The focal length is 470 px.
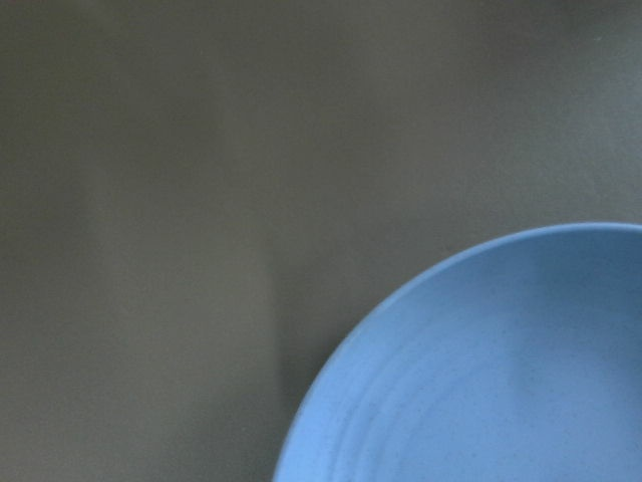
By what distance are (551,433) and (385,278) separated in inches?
3.42

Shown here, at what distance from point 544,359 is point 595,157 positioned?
8.4cm

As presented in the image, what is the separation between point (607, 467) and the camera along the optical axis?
0.586 feet

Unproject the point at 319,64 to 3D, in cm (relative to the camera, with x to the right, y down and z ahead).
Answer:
(-0.1, -7.4, 19.2)

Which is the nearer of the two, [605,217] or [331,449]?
[331,449]

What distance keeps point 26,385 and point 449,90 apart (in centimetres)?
20.9

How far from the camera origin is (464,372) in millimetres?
181

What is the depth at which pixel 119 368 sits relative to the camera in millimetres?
187

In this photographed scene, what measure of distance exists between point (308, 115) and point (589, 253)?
11.8 centimetres

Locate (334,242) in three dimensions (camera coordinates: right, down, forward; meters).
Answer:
(0.005, -0.001, 0.188)

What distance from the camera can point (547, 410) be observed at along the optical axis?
18.0 centimetres

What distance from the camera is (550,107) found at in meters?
0.190

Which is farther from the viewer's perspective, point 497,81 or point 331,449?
point 497,81

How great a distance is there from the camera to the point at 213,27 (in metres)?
0.193

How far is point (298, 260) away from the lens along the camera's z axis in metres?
0.188

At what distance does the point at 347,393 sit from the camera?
0.543 ft

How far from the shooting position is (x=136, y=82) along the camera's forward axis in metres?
0.193

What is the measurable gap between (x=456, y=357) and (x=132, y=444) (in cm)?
13.2

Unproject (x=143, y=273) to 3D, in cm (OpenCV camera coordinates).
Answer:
(-7.2, 1.2, 18.9)

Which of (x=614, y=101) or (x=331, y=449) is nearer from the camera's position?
(x=331, y=449)

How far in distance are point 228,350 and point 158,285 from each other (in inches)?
1.51
